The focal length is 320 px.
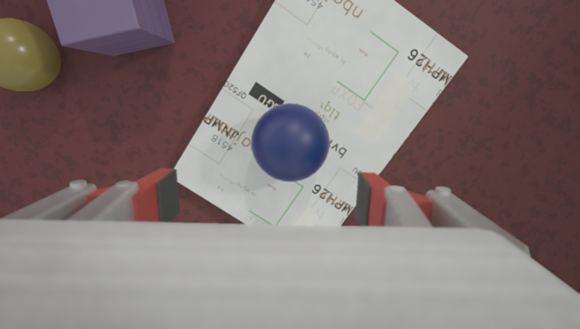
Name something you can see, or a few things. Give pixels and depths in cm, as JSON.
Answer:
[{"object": "ball", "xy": [290, 142], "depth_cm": 20.7}, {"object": "book", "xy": [330, 74], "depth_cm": 25.2}]

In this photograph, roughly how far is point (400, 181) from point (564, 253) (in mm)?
170

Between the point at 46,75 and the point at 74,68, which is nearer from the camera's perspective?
the point at 46,75

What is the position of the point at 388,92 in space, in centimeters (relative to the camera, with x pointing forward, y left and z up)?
(25.4, -7.7, 5.7)

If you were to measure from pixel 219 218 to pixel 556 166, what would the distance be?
30.0 centimetres

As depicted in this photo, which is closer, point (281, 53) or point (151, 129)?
point (281, 53)

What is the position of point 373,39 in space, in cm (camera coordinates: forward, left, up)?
(24.6, -6.4, 9.5)

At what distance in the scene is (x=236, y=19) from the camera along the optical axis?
25.9 cm

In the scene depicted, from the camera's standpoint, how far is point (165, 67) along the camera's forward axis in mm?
268

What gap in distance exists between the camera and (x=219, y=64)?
0.875ft

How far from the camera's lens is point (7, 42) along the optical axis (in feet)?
0.721

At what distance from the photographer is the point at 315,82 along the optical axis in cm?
25.3

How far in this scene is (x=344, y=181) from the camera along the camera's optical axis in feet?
0.887

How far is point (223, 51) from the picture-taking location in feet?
0.868

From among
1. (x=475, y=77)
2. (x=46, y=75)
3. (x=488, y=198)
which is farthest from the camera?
(x=488, y=198)

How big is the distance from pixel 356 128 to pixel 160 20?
0.170 m

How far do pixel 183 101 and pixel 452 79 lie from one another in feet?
0.737

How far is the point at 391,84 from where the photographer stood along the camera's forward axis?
0.829ft
